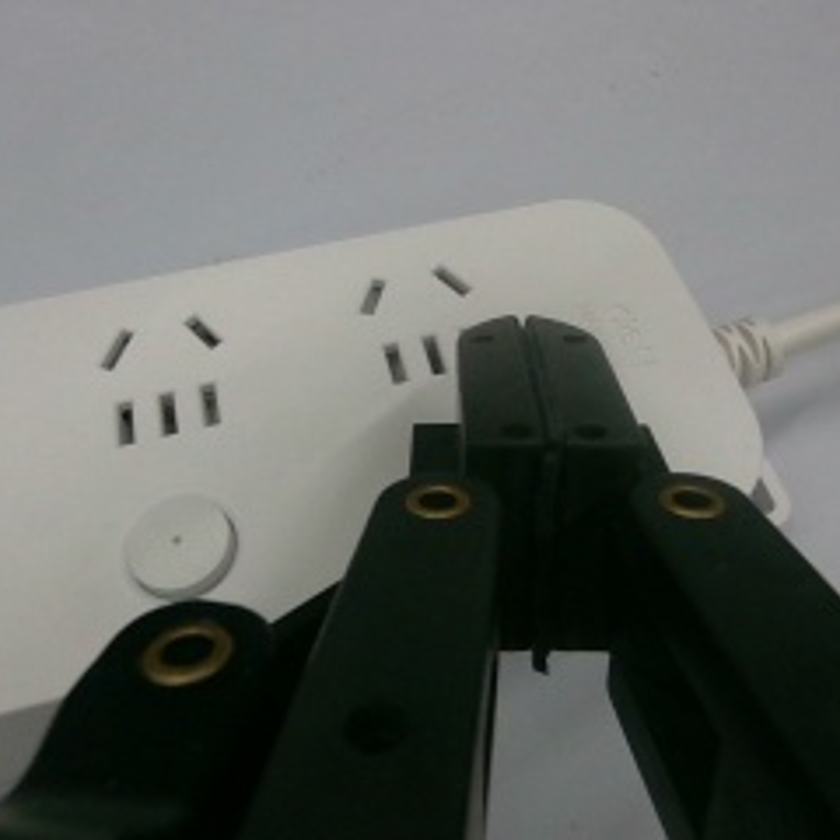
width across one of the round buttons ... 0.015 meters
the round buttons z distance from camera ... 0.106 meters
